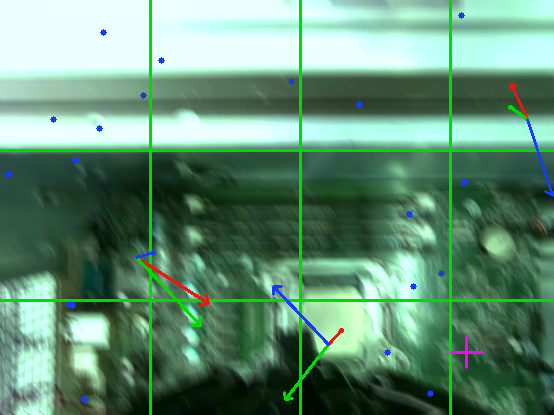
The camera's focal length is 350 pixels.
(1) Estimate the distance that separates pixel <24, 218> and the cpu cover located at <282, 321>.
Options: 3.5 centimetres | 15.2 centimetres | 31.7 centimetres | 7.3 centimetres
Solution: 15.2 centimetres
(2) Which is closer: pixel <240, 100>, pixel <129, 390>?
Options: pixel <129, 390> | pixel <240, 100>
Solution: pixel <240, 100>
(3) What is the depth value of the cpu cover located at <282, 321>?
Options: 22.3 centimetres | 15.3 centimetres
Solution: 22.3 centimetres
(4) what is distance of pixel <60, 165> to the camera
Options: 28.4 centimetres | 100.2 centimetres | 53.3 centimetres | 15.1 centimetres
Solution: 15.1 centimetres
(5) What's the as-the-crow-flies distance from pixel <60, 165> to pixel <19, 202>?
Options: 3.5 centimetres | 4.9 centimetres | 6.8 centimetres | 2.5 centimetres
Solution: 2.5 centimetres
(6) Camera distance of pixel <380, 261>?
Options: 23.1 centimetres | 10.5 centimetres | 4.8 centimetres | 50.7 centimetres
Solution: 23.1 centimetres
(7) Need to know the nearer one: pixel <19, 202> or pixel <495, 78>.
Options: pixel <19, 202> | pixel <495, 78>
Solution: pixel <495, 78>
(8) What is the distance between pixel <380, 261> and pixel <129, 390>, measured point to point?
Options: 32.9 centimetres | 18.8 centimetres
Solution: 18.8 centimetres
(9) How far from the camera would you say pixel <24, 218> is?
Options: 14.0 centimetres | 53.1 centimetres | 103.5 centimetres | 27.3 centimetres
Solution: 14.0 centimetres
